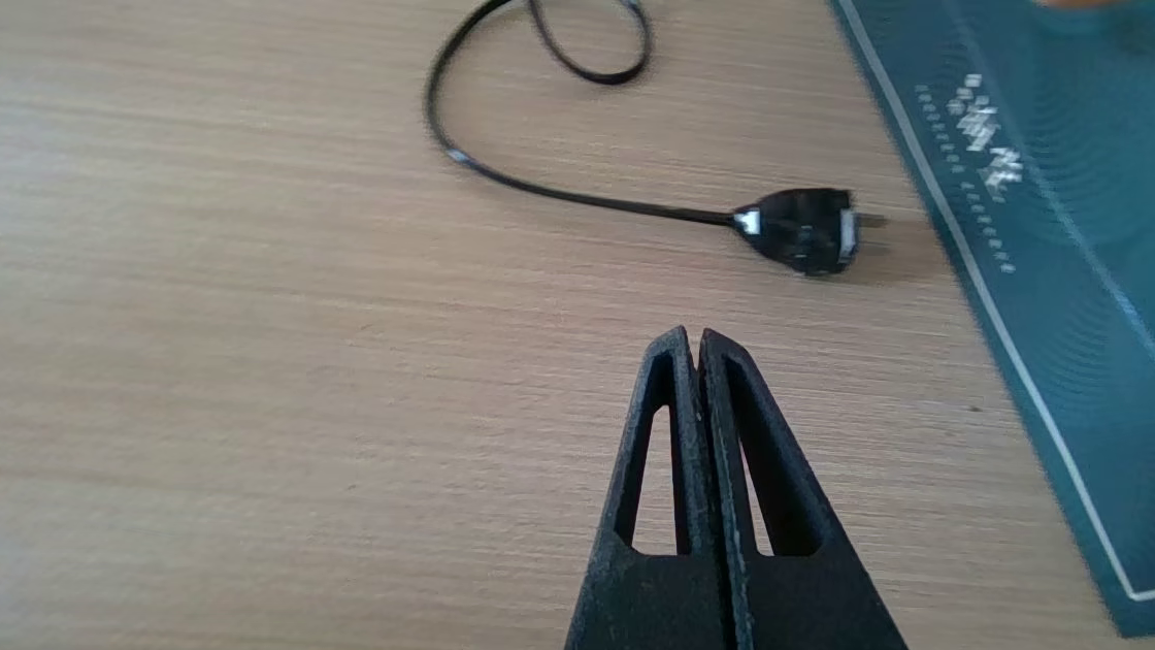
Does the black plug near column 798, row 225 measure wider than 60 mm across?
No

From where this photo was taken, how far away is the black plug near column 798, row 225? Use millimeters.
About 240 mm

